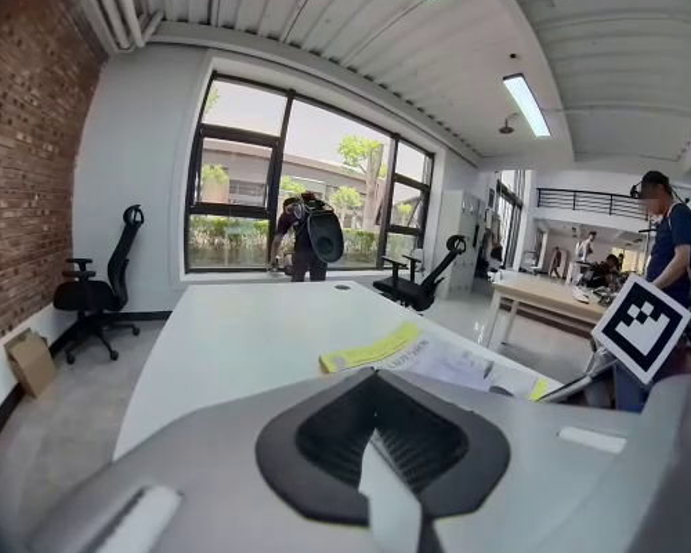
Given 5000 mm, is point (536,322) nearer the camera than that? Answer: yes
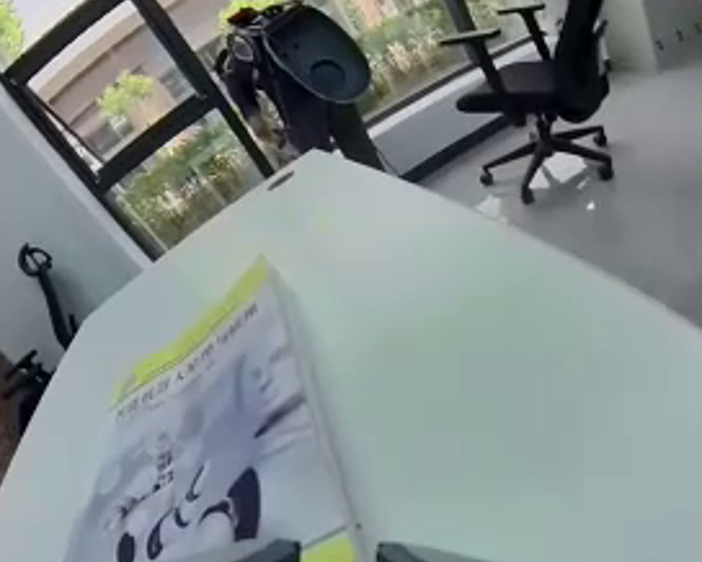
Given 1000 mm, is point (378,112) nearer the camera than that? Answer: no
